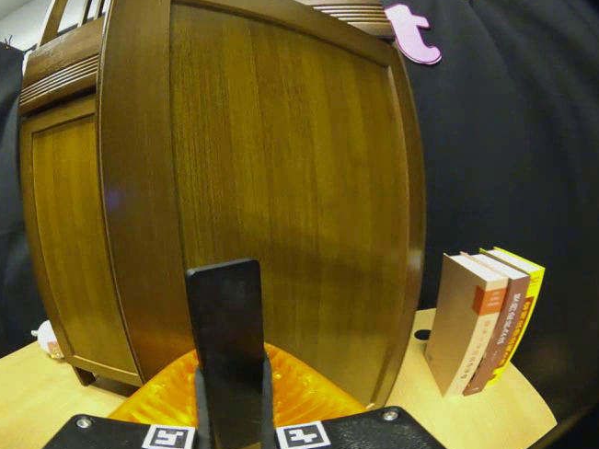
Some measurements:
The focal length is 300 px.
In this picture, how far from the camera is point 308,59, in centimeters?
20.7 cm

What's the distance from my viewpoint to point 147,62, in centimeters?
12.3 cm

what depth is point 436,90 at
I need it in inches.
30.3 in

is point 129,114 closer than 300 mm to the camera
Yes

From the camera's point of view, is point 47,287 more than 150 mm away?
Yes

